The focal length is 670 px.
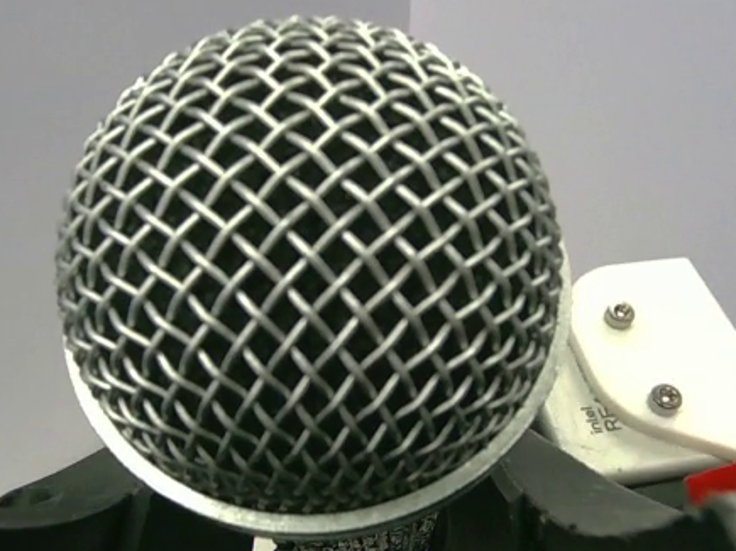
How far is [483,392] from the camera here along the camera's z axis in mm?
71

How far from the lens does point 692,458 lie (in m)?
0.107

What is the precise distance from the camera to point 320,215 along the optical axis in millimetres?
64

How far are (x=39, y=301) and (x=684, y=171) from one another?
59.3 centimetres

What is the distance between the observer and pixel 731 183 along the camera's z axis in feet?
1.991

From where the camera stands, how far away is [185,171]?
66 millimetres

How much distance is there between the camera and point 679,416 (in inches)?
4.36

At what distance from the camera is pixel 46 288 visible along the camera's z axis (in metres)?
0.553

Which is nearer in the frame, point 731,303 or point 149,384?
point 149,384

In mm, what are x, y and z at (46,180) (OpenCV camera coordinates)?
(-249, -74, 518)

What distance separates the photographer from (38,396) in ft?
1.932

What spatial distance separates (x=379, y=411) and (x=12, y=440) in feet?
2.053

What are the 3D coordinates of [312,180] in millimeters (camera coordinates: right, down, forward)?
(-5, -9, 64)

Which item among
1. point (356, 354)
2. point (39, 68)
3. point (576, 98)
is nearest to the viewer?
point (356, 354)

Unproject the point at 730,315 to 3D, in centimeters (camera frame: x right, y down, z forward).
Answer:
(36.3, 4.0, 65.6)

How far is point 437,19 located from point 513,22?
0.319 ft

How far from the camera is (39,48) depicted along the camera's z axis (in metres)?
0.478

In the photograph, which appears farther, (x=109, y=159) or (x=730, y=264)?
(x=730, y=264)

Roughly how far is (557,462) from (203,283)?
0.053 metres

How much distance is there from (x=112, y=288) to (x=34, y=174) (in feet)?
1.646

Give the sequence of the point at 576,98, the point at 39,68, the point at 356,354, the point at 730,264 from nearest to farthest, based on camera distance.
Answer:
the point at 356,354 → the point at 39,68 → the point at 730,264 → the point at 576,98

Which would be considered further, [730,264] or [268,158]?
[730,264]
